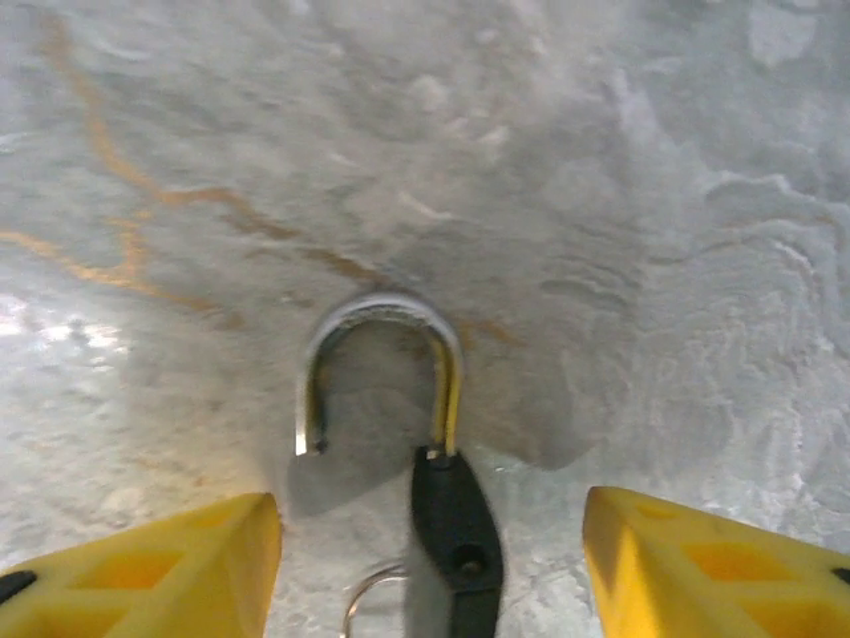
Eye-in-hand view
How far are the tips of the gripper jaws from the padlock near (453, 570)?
24 millimeters
